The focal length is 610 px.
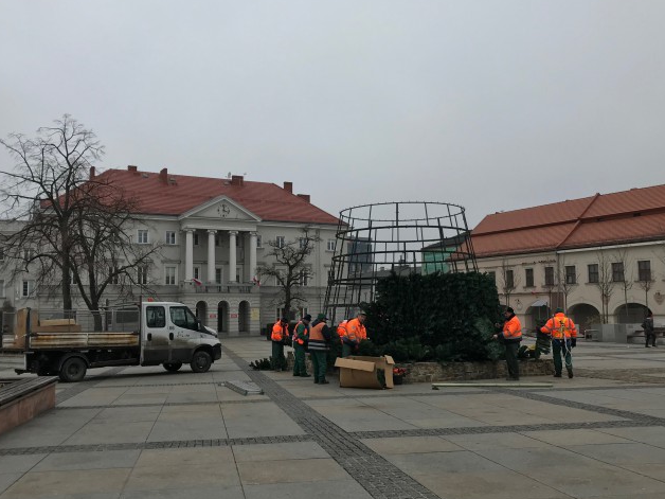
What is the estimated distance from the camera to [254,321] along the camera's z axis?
71.2m

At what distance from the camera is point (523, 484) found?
19.5 ft

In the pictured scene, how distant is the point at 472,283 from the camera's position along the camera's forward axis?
643 inches

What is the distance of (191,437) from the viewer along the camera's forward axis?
28.0 ft

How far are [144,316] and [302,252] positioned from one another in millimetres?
43818

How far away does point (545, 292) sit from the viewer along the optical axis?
204 feet

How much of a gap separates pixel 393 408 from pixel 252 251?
64348 millimetres

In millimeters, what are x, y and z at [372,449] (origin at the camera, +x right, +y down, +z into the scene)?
(495, 2507, 7605)

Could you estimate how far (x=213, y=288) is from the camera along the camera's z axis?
70148 millimetres

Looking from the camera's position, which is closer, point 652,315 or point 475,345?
point 475,345

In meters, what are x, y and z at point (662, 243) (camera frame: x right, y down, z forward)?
(27.94, -0.52, 52.57)

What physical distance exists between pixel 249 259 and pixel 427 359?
60.9 meters

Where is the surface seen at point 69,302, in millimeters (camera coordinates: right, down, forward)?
(-14095, 2841, 32107)

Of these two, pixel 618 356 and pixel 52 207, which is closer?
pixel 618 356

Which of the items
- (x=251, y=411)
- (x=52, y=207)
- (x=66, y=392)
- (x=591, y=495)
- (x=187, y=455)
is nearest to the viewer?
(x=591, y=495)

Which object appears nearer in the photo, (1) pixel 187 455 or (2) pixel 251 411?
(1) pixel 187 455

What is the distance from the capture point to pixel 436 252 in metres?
15.2

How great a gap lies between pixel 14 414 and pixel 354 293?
33.7 ft

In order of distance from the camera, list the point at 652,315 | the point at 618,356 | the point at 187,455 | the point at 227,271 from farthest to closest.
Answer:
the point at 227,271 → the point at 652,315 → the point at 618,356 → the point at 187,455

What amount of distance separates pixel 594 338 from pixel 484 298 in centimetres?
3225

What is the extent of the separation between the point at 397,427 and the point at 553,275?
57.0 m

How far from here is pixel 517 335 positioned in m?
15.3

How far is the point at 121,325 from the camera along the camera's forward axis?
64.2ft
